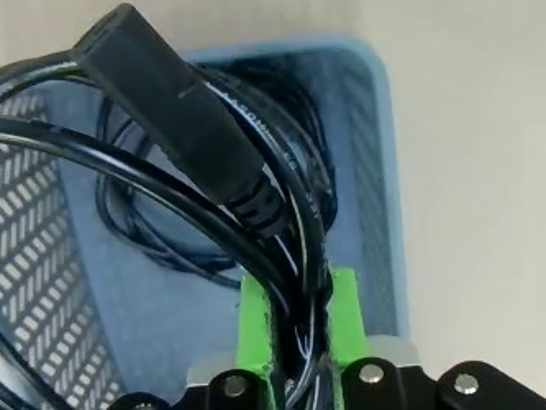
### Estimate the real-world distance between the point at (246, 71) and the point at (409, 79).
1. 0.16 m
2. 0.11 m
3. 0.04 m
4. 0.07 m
2

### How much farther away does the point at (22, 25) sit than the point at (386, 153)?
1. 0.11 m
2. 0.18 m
1

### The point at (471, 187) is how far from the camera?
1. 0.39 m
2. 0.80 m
1

